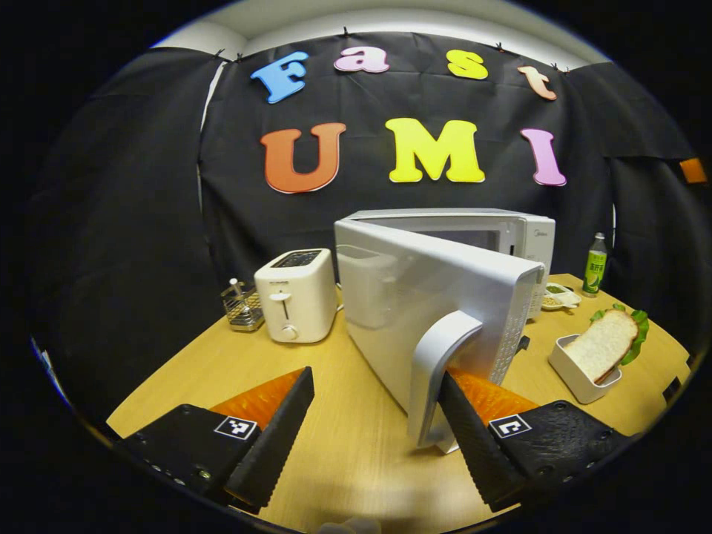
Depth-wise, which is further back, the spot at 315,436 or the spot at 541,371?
The spot at 541,371.
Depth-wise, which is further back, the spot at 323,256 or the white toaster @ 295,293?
The spot at 323,256.
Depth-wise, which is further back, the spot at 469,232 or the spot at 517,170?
The spot at 517,170.
